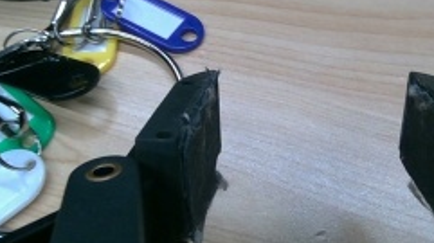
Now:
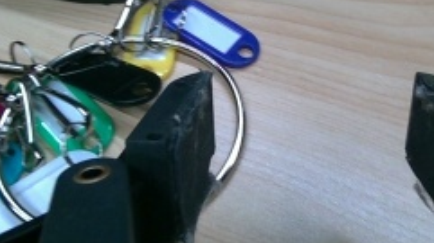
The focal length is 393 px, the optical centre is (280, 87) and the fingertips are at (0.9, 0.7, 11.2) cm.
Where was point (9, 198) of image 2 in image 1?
out of view
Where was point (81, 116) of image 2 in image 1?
[15, 114]
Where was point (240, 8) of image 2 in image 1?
out of view
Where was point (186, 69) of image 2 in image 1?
[129, 58]
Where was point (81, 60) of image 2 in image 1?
[17, 58]
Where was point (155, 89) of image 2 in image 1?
[93, 80]
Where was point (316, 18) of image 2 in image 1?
out of view
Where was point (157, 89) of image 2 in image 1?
[95, 80]
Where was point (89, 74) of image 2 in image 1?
[25, 72]
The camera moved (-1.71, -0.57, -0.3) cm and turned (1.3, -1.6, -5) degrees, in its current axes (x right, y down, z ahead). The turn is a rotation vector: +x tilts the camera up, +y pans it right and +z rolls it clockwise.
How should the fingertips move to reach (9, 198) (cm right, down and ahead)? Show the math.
Same point in image 1: out of view, so can't triangulate
Estimated depth ≈ 12.1 cm
Right of the camera = (x − centre x) × depth / focal length = (9 − 280) × 12.1 / 393 = -8.3 cm
Down from the camera = (y − centre y) × depth / focal length = (198 − 87) × 12.1 / 393 = 3.4 cm
Offset = (right, down, depth) − fingertips = (-8.3, 3.4, 12.1) − (0.9, 0.7, 11.2) = (-9.2, 2.7, 0.9) cm
Between the fingers? no
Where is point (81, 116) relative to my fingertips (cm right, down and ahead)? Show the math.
Same point in image 1: (15, 114)
Lens distortion: small
Corrected for the turn = (15, 114) rotated by (-1.3, 1.6, 5) degrees = (29, 100)
Disparity in x = 29 − 81 = -52 px
Pixels from centre = 29 − 280 = -251 px
Depth = (focal length × move right − pixels from centre × move ahead) / disparity = (393 × (-1.71) − (-251) × (-0.3)) / (-52) = (-672.03 − 75.3) / (-52) = -747.33 / (-52) = 14.4 cm
Right of the camera = (x − centre x) × depth / focal length = (81 − 280) × 14.4 / 393 = -7.3 cm
Down from the camera = (y − centre y) × depth / focal length = (116 − 87) × 14.4 / 393 = 1.1 cm
Offset = (right, down, depth) − fingertips = (-7.3, 1.1, 14.4) − (0.9, 0.7, 11.2) = (-8.2, 0.4, 3.2) cm
Between the fingers? no
